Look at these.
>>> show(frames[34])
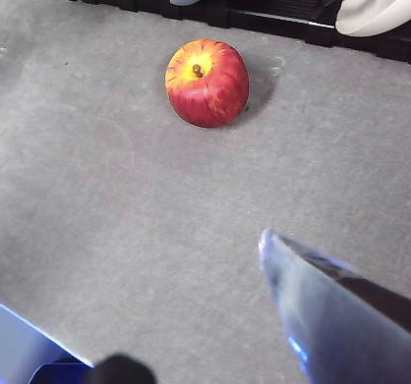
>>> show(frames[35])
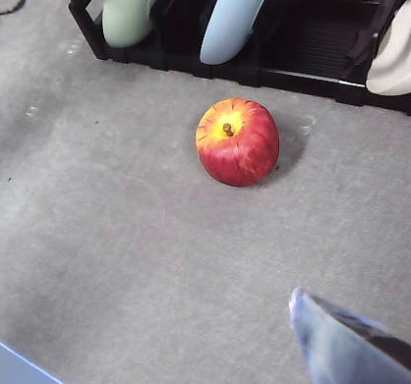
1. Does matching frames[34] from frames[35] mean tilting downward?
yes
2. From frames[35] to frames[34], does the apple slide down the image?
no
